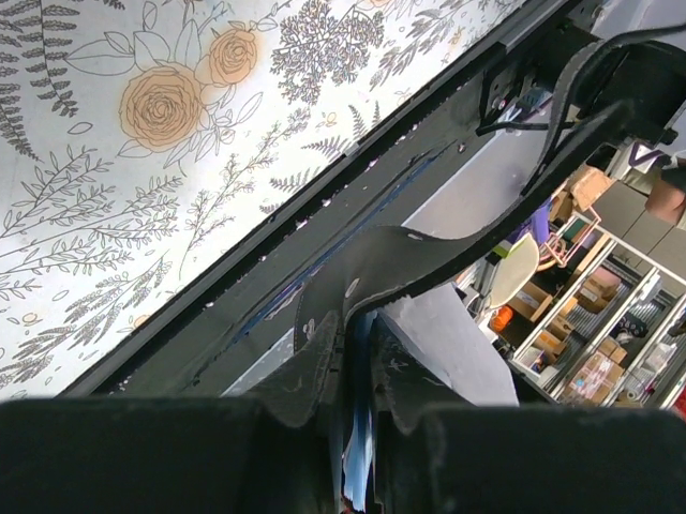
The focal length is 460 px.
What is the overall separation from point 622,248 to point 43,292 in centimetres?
477.3

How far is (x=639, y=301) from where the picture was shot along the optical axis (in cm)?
391.0

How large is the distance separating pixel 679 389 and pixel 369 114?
4.306 meters

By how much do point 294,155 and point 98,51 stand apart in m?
0.134

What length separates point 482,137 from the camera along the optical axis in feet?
1.608

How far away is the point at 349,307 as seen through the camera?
119 mm

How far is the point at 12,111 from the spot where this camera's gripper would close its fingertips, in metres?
0.145

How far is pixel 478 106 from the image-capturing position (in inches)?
17.39

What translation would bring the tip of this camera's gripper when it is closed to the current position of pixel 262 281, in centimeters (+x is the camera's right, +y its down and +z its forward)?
(-6.6, -0.2, 20.9)

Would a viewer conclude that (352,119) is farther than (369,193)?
No

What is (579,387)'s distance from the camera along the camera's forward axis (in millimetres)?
3486

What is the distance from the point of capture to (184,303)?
1.016 feet

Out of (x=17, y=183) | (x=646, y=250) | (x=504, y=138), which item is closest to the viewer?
(x=17, y=183)

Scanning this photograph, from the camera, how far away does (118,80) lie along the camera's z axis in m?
0.189

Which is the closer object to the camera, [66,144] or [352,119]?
[66,144]

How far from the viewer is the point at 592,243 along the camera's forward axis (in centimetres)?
415.7

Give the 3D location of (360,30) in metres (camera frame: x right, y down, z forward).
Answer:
(0.010, -0.132, 0.269)

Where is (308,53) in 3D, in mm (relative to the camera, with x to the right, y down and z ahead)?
(-19, -111, 252)

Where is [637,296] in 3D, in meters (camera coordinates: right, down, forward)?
(2.559, 0.340, 3.866)

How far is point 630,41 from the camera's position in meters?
0.392

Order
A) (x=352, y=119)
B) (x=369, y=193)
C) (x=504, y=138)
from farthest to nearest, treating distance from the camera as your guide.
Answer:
1. (x=504, y=138)
2. (x=369, y=193)
3. (x=352, y=119)

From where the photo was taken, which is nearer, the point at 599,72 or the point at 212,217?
the point at 212,217

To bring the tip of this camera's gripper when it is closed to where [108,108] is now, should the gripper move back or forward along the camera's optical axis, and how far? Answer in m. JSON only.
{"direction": "forward", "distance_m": 0.045}

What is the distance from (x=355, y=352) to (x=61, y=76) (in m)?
0.153

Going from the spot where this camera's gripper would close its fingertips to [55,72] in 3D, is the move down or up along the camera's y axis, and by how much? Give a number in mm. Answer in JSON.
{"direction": "up", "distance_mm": 88}

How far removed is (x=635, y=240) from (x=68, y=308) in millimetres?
4805

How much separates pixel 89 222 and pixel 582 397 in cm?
396.2
